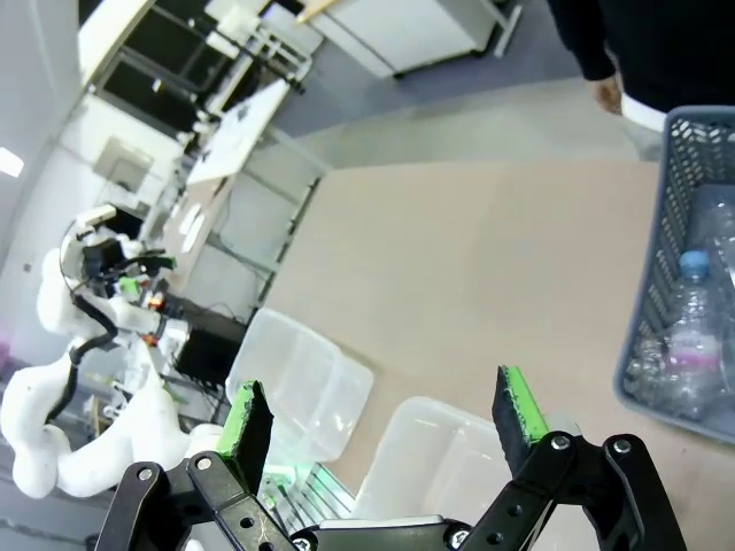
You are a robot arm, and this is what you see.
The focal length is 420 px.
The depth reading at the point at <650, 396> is 34.5 centimetres.
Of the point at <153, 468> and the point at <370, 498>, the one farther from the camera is the point at <370, 498>.
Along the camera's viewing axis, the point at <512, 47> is 205.1 centimetres out.
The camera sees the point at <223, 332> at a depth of 199.0 centimetres.
